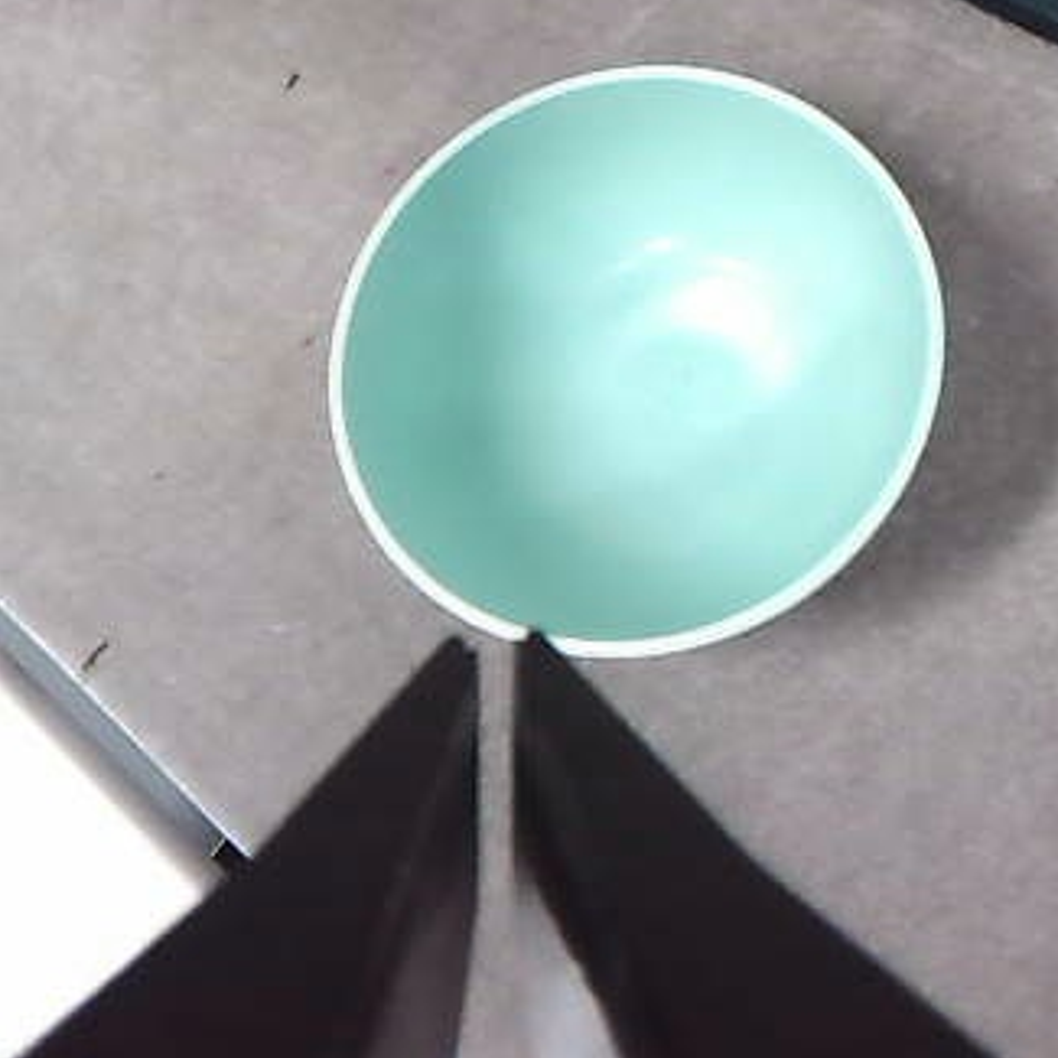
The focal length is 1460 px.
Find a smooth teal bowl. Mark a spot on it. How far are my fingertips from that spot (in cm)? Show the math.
Where the fingertips would meet: at (500, 683), depth ≈ 12.3 cm
Smooth teal bowl: at (639, 336), depth ≈ 33.8 cm
Ahead = object depth − fingertip depth = 33.8 − 12.3 = 21.5 cm
Right of the fingertips ≈ 3.4 cm
Down from the fingertips ≈ -2.8 cm
Straight-line distance = √(ahead² + right² + down²) = √(21.5² + 3.4² + (-2.8)²) = 21.9 cm
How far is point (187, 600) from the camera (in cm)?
35.5
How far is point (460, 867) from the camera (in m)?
0.10
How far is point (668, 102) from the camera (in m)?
0.30
